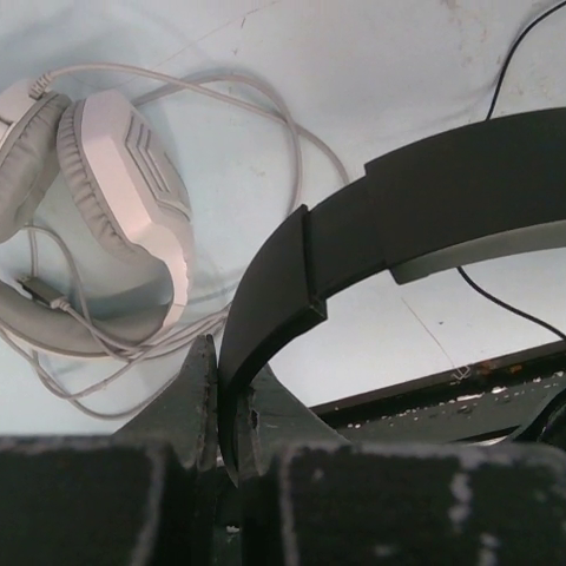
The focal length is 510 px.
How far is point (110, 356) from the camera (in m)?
0.40
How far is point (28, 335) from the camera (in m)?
0.40
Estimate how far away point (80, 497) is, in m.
0.03
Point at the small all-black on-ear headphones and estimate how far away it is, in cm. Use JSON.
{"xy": [563, 177], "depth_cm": 6.7}
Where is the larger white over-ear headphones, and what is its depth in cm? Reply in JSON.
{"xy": [41, 136], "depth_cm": 31.3}
